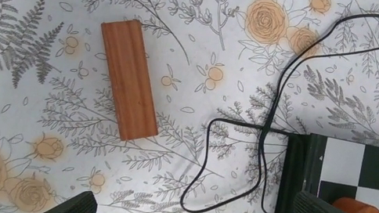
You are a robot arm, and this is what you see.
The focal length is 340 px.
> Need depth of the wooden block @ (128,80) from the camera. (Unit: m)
0.257 m
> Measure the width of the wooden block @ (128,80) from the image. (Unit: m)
0.030 m
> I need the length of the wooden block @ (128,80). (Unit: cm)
8.9 cm
